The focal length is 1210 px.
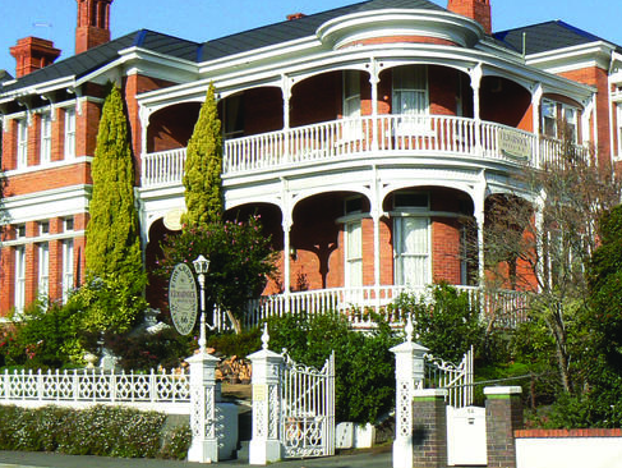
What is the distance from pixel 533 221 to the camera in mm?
28677

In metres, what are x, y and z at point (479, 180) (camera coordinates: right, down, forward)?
(4.06, -1.28, 28.89)

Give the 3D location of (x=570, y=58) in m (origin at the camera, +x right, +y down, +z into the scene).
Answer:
(7.64, -5.18, 35.23)

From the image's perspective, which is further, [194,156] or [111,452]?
[194,156]

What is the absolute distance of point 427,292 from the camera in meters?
27.9

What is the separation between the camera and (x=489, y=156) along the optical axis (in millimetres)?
29211

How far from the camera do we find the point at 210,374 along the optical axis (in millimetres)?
21626

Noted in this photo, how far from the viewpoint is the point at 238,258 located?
96.5 ft

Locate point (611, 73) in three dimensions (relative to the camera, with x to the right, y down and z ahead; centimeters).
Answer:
(901, -481, 3584)

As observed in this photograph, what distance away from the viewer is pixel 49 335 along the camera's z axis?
32016mm

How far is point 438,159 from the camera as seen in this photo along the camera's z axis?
28.9 m

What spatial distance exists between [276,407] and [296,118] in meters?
14.6

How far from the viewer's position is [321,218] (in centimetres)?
3320

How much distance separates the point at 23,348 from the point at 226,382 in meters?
7.12

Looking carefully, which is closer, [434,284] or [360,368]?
[360,368]

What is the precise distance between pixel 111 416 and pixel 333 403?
4.31m

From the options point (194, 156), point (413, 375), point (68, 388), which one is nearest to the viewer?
point (413, 375)

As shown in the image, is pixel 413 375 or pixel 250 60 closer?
pixel 413 375

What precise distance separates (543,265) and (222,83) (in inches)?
421

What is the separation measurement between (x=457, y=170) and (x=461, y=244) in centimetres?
227

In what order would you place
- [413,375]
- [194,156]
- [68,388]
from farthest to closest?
[194,156] → [68,388] → [413,375]

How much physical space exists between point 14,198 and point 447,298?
16611mm

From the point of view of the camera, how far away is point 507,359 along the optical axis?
25972 millimetres
